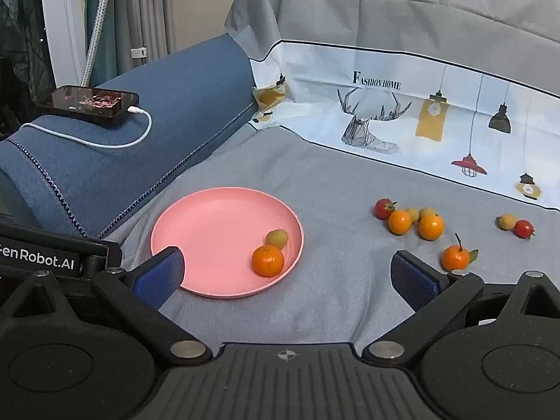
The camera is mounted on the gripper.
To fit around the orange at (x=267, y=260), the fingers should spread 1.5 inches.
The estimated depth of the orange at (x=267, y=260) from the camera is 15.2 inches.
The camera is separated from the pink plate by 18.1 inches.
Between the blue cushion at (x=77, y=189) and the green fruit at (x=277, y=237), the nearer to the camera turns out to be the blue cushion.
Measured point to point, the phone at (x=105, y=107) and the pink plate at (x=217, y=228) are 9.0 inches apart.
